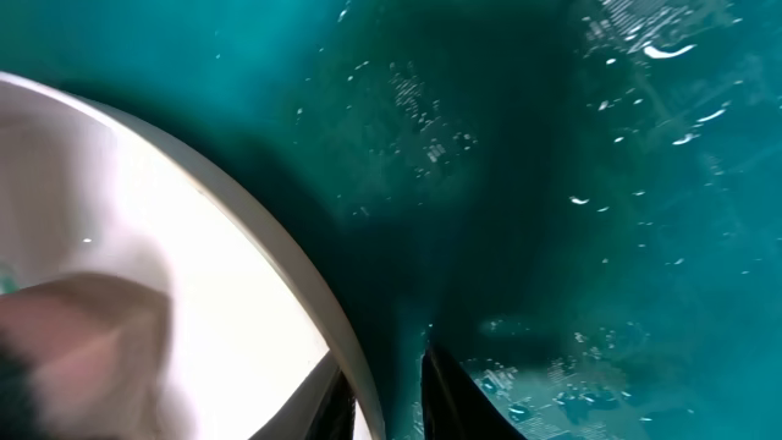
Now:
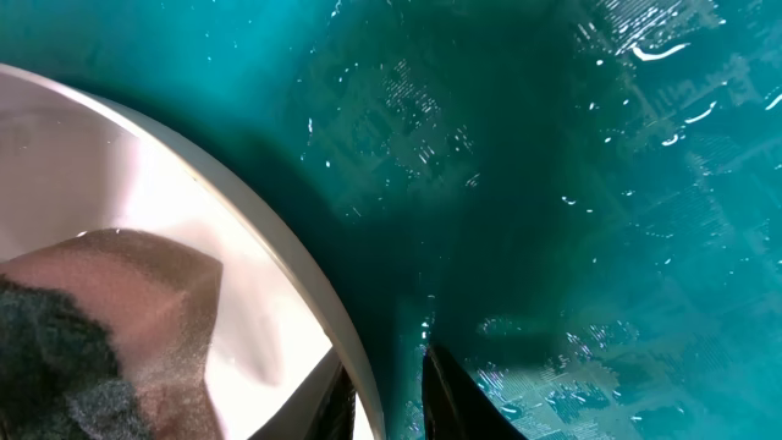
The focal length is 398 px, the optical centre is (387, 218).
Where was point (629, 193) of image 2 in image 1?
[640, 193]
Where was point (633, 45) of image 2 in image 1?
[646, 44]
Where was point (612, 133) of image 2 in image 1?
[624, 132]
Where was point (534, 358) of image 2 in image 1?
[541, 359]
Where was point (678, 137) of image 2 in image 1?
[691, 136]
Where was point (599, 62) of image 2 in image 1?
[610, 61]
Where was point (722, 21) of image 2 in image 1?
[737, 19]
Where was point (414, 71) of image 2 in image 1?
[424, 70]
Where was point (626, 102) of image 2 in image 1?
[638, 101]
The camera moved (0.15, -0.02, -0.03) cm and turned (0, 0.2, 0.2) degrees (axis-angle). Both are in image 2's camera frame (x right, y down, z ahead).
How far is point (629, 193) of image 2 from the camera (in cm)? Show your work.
In image 1: (640, 193)
Lens distortion: small
Without the rotation = (640, 193) rotated by (0, -0.2, -0.2) degrees = (638, 192)
Parallax in x = 638 − 629 = 9 px, too small to triangulate
Depth by eye ≈ 7.4 cm
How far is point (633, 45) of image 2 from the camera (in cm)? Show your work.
In image 1: (646, 44)
Lens distortion: small
Without the rotation = (646, 44) rotated by (0, -0.2, -0.2) degrees = (643, 43)
Parallax in x = 643 − 633 = 10 px
Pixels from centre = 643 − 387 = 256 px
Depth = (focal length × move right − pixels from centre × move ahead) ÷ parallax = (398 × 0.15 − 256 × (-0.03)) ÷ 10 = (59.7 − (-7.68)) ÷ 10 = 67.38 ÷ 10 = 6.7 cm
